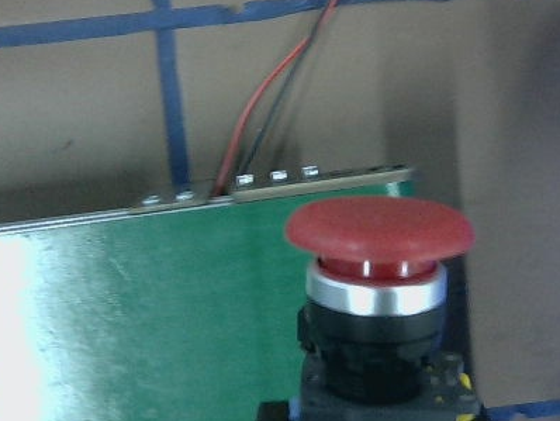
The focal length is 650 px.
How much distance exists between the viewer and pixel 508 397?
38.5cm

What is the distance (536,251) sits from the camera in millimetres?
368

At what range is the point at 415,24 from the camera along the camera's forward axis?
34.7cm

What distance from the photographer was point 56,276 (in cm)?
29.8

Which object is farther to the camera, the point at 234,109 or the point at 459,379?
the point at 234,109

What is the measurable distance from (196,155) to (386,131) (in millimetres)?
105

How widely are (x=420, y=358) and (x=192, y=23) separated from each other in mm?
259

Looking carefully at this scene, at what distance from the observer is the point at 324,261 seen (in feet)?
0.461

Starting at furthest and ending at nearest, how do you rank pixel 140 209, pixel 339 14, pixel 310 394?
pixel 339 14, pixel 140 209, pixel 310 394

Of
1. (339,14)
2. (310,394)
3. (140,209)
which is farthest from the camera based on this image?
(339,14)

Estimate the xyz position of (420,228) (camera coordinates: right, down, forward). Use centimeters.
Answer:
(2.9, 0.4, 13.4)

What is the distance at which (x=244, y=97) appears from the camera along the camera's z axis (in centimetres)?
35.5

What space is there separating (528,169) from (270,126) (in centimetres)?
14.6

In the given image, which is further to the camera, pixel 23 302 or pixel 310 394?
pixel 23 302

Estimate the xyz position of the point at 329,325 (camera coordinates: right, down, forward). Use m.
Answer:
(0.010, 0.024, 0.136)

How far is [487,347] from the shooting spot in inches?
14.97

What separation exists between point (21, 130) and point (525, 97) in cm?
27.3

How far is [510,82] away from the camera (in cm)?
35.2

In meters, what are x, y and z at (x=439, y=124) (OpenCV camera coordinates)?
(0.088, -0.047, 0.357)

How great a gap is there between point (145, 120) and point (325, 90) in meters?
0.098

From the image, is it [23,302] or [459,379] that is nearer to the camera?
[459,379]

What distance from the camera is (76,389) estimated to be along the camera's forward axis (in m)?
0.307
